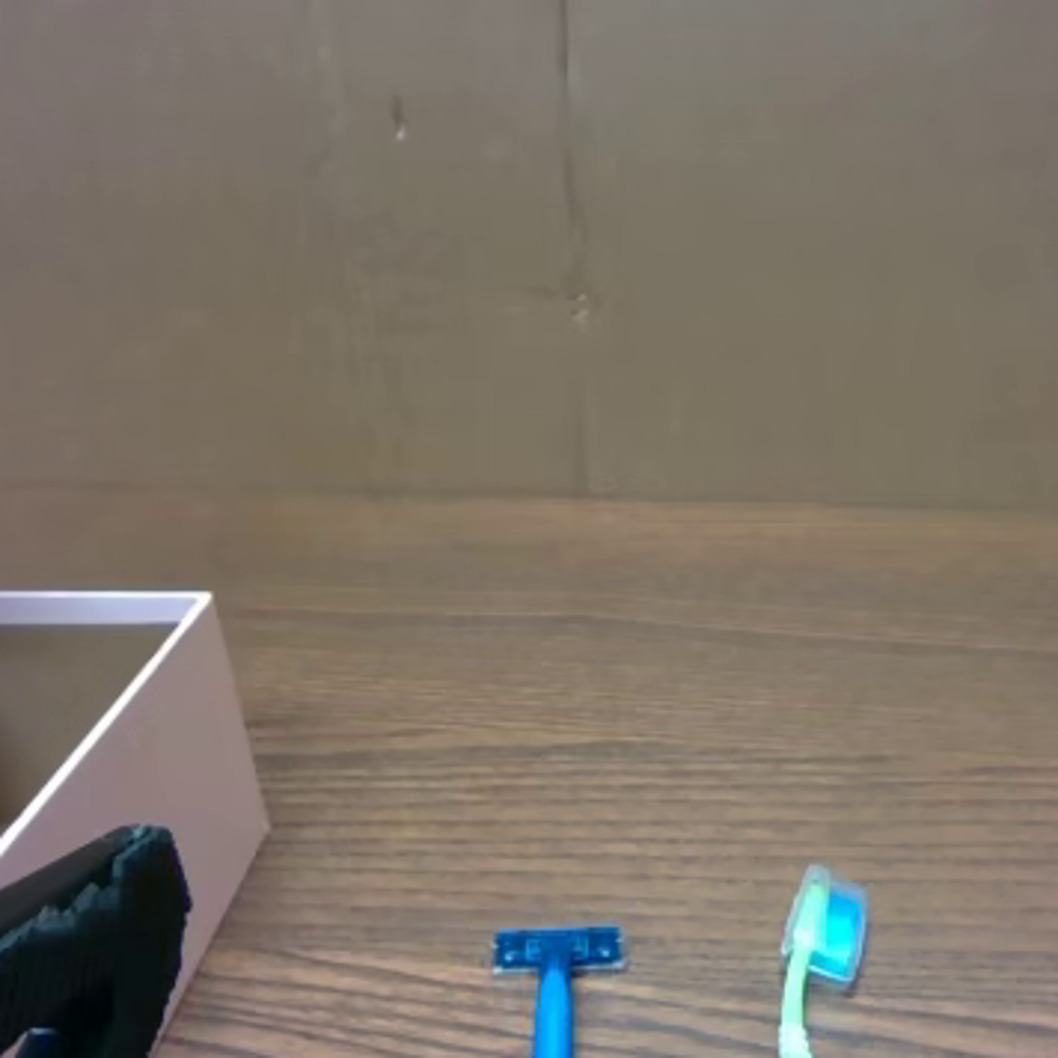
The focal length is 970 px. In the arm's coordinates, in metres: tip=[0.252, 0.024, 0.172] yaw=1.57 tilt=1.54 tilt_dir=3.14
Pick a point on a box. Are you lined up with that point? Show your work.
Box: at (57, 702)
Spot straight below the gripper: below the image
Gap right in the image ~ -0.205 m
Gap up in the image ~ 0.206 m
Image right, in the arm's axes = (cos(yaw), sin(yaw)) = (cos(1.57), sin(1.57)) = (0.001, 1.000)
Image up, in the arm's axes = (-sin(yaw), cos(yaw)) = (-1.000, 0.001)
Move = gap right * image right + gap up * image up = -0.205 * (0.001, 1.000) + 0.206 * (-1.000, 0.001) = (-0.206, -0.205) m
Goal = tip + move = (0.252, 0.024) + (-0.206, -0.205) = (0.046, -0.181) m
Distance to move = sqrt((-0.206)**2 + (-0.205)**2) = 0.291 m
Lined up (within 0.02 m)? 0.291 >= 0.02, so no
